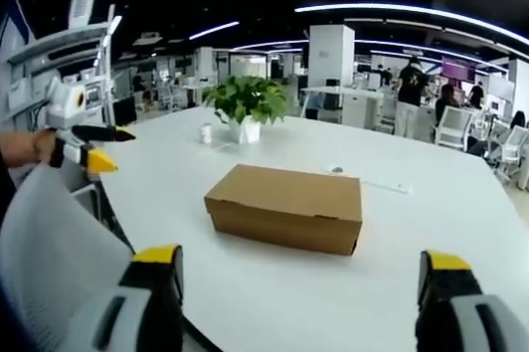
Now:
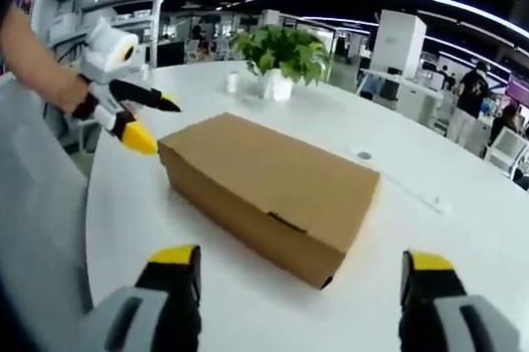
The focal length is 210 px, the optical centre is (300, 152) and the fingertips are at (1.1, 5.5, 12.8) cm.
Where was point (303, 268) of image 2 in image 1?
[334, 245]
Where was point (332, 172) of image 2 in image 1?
[332, 185]
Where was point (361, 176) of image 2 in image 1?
[347, 183]
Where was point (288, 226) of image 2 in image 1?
[325, 218]
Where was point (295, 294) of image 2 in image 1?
[330, 264]
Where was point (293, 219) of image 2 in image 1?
[327, 214]
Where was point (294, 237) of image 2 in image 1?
[330, 224]
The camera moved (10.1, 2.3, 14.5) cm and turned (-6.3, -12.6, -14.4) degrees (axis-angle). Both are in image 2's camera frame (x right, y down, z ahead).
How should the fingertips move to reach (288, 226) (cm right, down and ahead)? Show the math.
Same point in image 1: (325, 218)
Lens distortion: small
Corrected for the turn = (325, 218) rotated by (6.3, 12.6, 14.4) degrees = (357, 206)
Disparity in x = 357 - 288 = 69 px
Pixels from centre = 357 - 300 = 57 px
Depth = (focal length × move right - pixels from centre × move ahead) / disparity = (210 × 10.1 - 57 × 14.5) / 69 = (2121 - 826.5) / 69 = 1294.5 / 69 = 18.8 cm
Right of the camera ≈ -1.1 cm
Down from the camera ≈ 6.9 cm
Offset = (right, down, depth) - fingertips = (-1.1, 6.9, 18.8) - (1.1, 5.5, 12.8) = (-2.2, 1.4, 6.0) cm
Would the fingertips close on that exact spot? no
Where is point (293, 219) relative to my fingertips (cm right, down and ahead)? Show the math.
Same point in image 1: (327, 214)
Lens distortion: small
Corrected for the turn = (327, 214) rotated by (6.3, 12.6, 14.4) degrees = (360, 203)
Disparity in x = 360 - 293 = 67 px
Pixels from centre = 360 - 300 = 60 px
Depth = (focal length × move right - pixels from centre × move ahead) / disparity = (210 × 10.1 - 60 × 14.5) / 67 = (2121 - 870) / 67 = 1251 / 67 = 18.7 cm
Right of the camera ≈ -0.6 cm
Down from the camera ≈ 6.2 cm
Offset = (right, down, depth) - fingertips = (-0.6, 6.2, 18.7) - (1.1, 5.5, 12.8) = (-1.7, 0.7, 5.9) cm
Would the fingertips close on that exact spot? no
